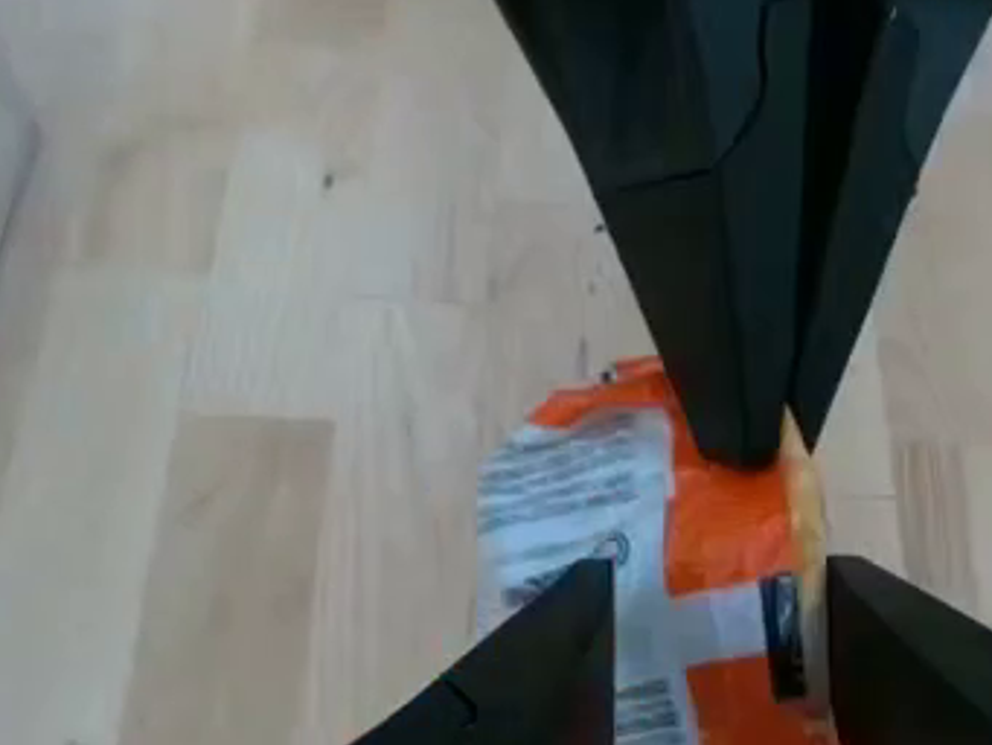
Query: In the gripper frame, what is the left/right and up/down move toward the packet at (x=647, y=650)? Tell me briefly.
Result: Approximately 0.7 centimetres left and 0.5 centimetres down.
